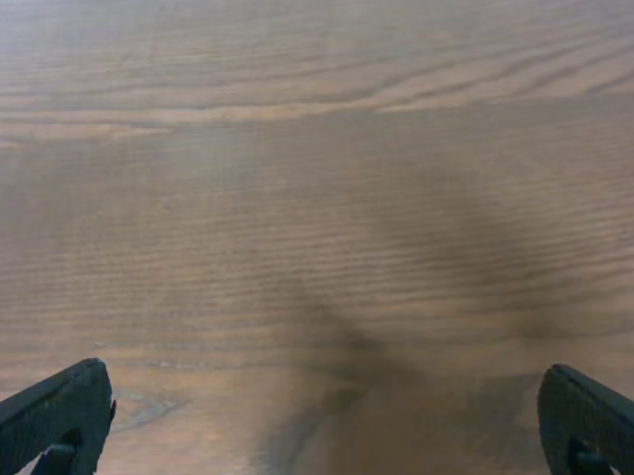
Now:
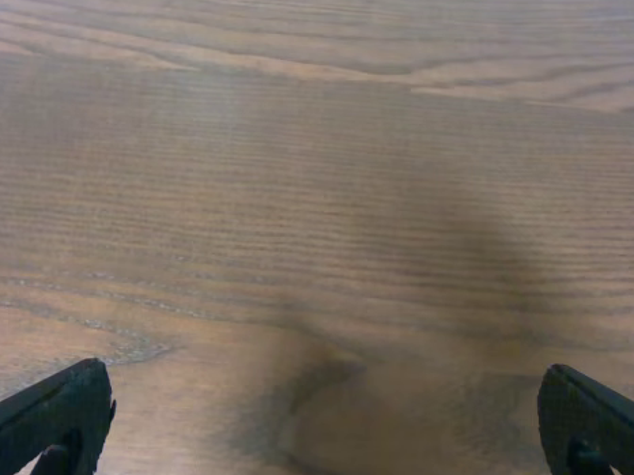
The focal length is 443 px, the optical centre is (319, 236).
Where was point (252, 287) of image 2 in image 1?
[246, 332]
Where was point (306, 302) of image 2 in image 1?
[300, 337]
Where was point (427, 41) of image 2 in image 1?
[384, 61]
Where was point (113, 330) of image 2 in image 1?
[120, 395]
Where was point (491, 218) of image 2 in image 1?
[470, 222]
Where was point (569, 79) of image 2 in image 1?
[528, 71]
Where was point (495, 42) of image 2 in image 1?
[451, 50]
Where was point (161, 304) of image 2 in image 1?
[161, 362]
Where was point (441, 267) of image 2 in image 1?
[427, 280]
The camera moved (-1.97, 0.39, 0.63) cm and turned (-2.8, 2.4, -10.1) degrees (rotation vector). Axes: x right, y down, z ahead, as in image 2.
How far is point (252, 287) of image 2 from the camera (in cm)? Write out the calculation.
Match in image 1: (246, 332)
Lens distortion: small
Corrected for the turn = (246, 332) rotated by (2.8, -2.4, 10.1) degrees = (214, 295)
Disparity in x = 214 - 252 = -38 px
Pixels from centre = 214 - 319 = -105 px
Depth = (focal length * move right - pixels from centre * move ahead) / disparity = (443 * (-1.97) - (-105) * 0.63) / (-38) = (-872.71 - (-66.15)) / (-38) = -806.56 / (-38) = 21.2 cm
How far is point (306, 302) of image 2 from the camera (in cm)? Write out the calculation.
Match in image 1: (300, 337)
Lens distortion: small
Corrected for the turn = (300, 337) rotated by (2.8, -2.4, 10.1) degrees = (266, 308)
Disparity in x = 266 - 306 = -40 px
Pixels from centre = 266 - 319 = -53 px
Depth = (focal length * move right - pixels from centre * move ahead) / disparity = (443 * (-1.97) - (-53) * 0.63) / (-40) = (-872.71 - (-33.39)) / (-40) = -839.32 / (-40) = 21.0 cm
